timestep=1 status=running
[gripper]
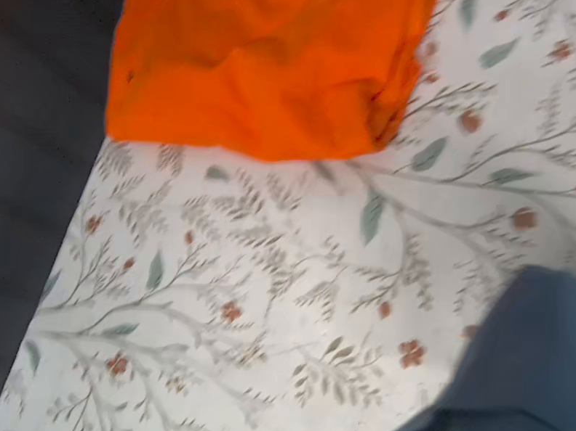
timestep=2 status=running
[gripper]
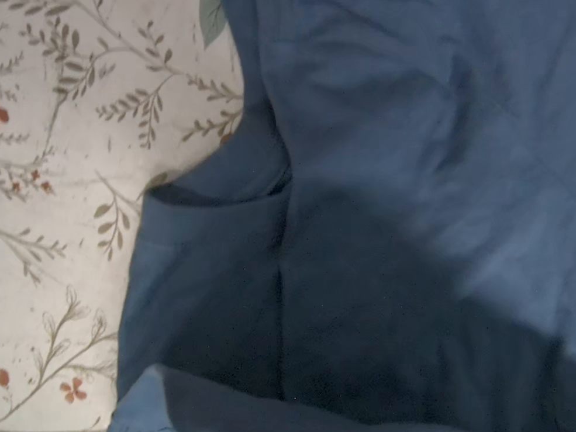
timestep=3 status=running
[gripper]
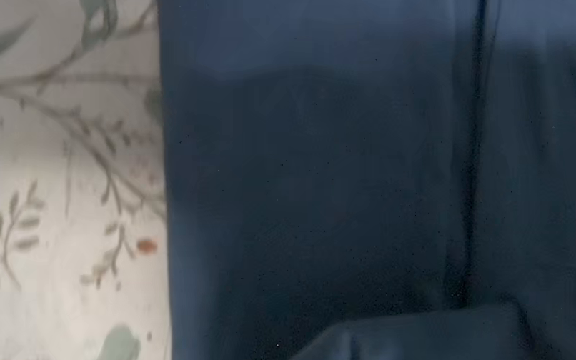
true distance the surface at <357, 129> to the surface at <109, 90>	8.0 cm.
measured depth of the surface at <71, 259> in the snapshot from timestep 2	19.8 cm.
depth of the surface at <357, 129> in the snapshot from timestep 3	15.9 cm.
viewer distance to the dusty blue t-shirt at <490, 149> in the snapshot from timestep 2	18.3 cm.
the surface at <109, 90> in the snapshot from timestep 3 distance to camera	15.4 cm.
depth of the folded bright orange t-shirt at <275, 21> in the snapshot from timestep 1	37.8 cm.
